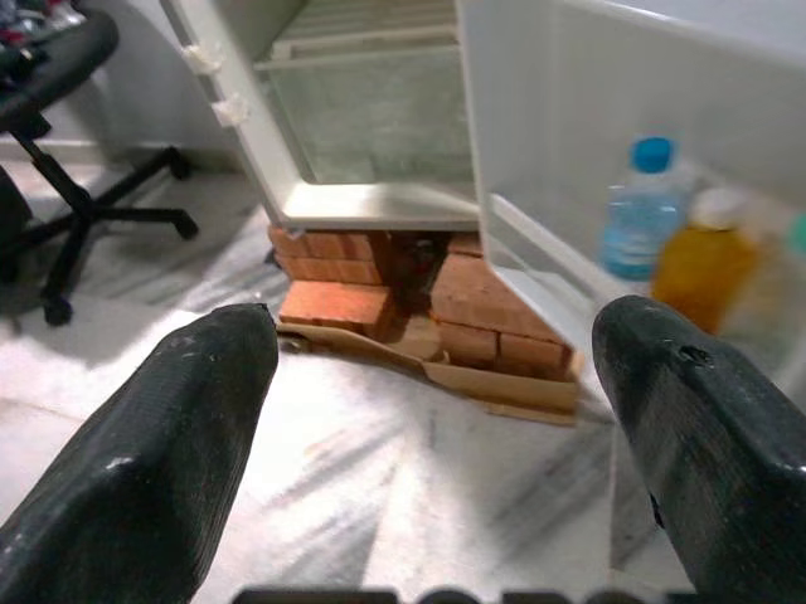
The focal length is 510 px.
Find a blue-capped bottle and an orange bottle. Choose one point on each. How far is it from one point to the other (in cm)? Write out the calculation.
Blue-capped bottle: pixel (647, 206), depth ≈ 44.0 cm
Orange bottle: pixel (707, 263), depth ≈ 40.6 cm
Gap across the image ≈ 6.1 cm
Depth gap = 44.0 − 40.6 = 3.4 cm
Distance = √(gap across the image² + depth gap²) = √(6.1² + 3.4²) = 7.0 cm
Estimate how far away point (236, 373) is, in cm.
7.9
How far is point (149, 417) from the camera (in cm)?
6.1
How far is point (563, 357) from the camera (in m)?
0.791
